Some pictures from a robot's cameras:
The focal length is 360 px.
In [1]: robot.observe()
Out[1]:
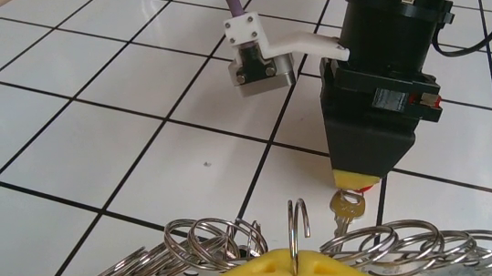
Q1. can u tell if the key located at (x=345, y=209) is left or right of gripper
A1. right

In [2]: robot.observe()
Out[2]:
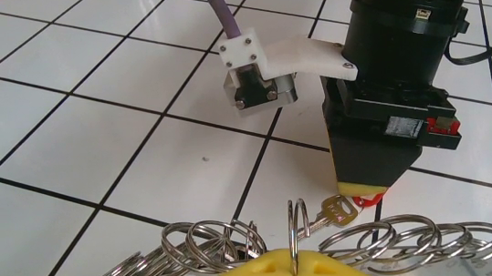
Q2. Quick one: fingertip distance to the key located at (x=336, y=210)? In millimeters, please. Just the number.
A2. 175

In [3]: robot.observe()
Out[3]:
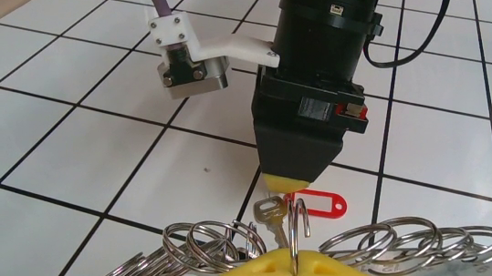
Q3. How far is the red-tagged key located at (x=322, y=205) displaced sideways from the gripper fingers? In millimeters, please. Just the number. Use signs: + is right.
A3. +23

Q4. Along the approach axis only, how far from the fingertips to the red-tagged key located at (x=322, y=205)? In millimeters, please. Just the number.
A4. 164

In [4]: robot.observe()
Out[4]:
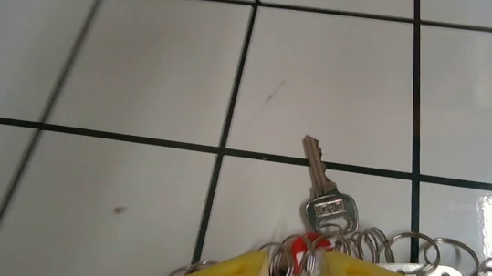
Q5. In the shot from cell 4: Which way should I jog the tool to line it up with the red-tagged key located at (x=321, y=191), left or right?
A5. right

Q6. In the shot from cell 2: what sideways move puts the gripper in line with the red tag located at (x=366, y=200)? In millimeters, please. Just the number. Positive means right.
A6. +53

